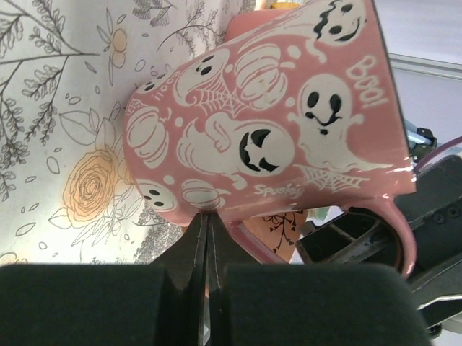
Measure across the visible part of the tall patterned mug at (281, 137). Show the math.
Real size ≈ 11.3 cm
Edge pixels: (124, 139), (405, 136)
Size in pixels = √((405 - 124)² + (139 - 136)²) = 281 px
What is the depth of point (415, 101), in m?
0.790
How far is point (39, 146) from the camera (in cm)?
12.0
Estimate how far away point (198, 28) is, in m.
0.213
